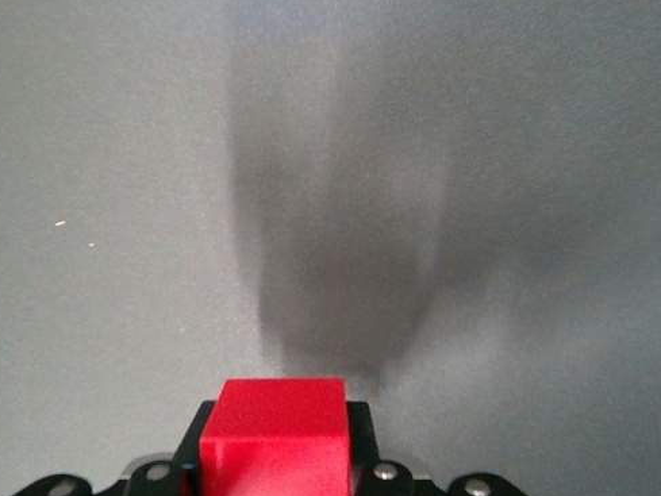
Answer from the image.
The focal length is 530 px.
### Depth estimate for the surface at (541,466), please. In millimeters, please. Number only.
177

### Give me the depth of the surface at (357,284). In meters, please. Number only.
0.17

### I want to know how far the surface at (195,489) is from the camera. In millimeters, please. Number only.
122

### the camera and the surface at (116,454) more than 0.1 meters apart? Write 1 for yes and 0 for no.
1

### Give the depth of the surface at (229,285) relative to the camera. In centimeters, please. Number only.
17

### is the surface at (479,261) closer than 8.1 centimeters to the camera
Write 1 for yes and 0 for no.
0

